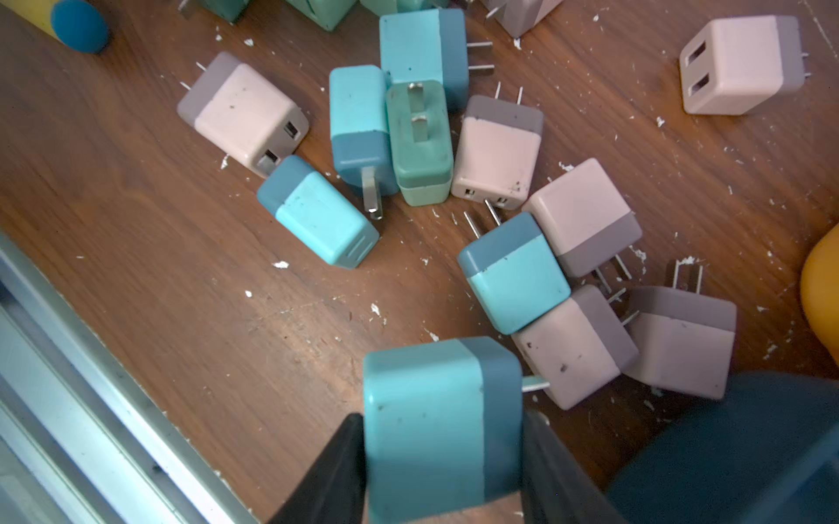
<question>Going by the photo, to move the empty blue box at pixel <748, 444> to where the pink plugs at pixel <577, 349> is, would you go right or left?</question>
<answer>left</answer>
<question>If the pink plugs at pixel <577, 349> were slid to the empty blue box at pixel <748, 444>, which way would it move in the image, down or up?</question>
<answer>down</answer>
